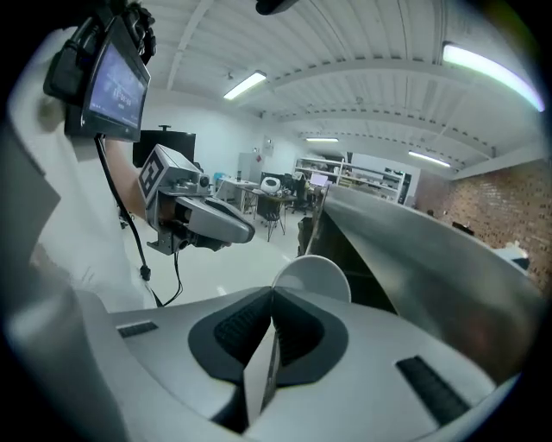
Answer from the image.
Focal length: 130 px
Note to self: check how much farther the surface at [349, 219] is from the camera than the cup seen at [311, 278]. I need it in centimetres. Format: JSON
Answer: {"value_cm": 8.6}
Depth estimate for the surface at [189, 285], please. I need it in centimetres. Format: JSON
Answer: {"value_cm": 106.7}
Who's closer to the camera, the surface at [384, 211] or the surface at [246, 159]? Format: JSON
Answer: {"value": "surface at [384, 211]"}
